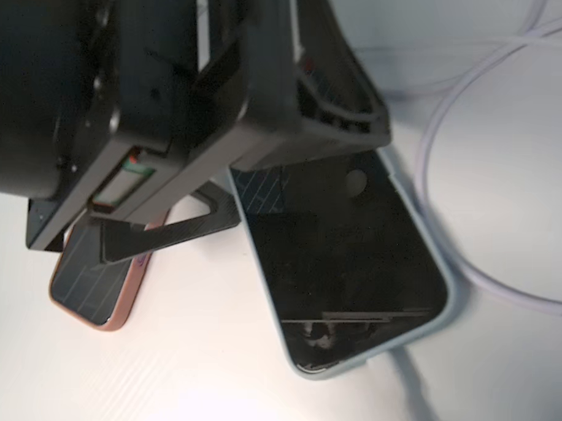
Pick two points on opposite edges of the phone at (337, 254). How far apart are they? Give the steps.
Actual size ≈ 7.1 cm
Opposite edges: (263, 279), (423, 226)
Size in pixels = √((423 - 263)² + (279 - 226)²) = 169 px
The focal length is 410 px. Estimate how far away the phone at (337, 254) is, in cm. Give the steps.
Depth = focal length × actual size / size in pixels = 410 × 7.1 / 169 = 17.2 cm
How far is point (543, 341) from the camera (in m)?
0.140
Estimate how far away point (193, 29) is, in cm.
9.9
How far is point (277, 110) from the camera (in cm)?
8.9
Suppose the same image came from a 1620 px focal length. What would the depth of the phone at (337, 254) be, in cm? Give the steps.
Depth = focal length × actual size / size in pixels = 1620 × 7.1 / 169 = 68.1 cm
